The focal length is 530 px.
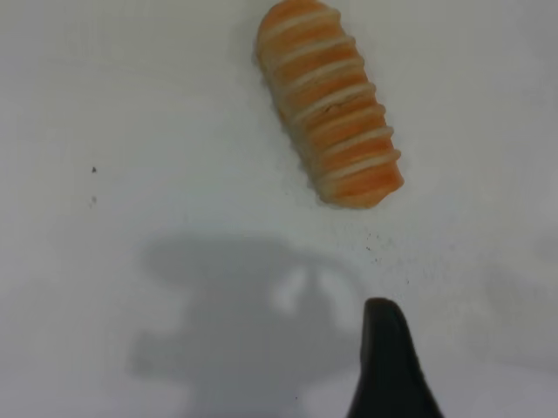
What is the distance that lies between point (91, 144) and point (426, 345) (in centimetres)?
25.4

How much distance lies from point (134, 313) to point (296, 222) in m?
0.117

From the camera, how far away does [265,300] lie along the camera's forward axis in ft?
1.128

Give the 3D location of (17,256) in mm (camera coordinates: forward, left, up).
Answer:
(330, 163, -25)

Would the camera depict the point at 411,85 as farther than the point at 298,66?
Yes

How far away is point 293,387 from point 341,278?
0.076 metres

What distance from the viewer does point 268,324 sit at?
0.341m

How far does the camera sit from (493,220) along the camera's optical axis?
14.62 inches

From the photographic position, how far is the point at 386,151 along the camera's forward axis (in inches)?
12.64

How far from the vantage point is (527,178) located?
0.379 metres

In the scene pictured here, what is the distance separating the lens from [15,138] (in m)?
0.339

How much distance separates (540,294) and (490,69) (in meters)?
0.163

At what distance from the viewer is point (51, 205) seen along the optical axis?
33.6 cm

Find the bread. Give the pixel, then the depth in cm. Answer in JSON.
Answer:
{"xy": [330, 100], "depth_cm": 31.1}

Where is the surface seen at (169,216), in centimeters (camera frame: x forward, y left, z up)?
(34.5, 7.4, -0.1)

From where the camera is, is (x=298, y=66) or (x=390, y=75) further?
(x=390, y=75)

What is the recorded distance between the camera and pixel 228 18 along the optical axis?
1.200ft
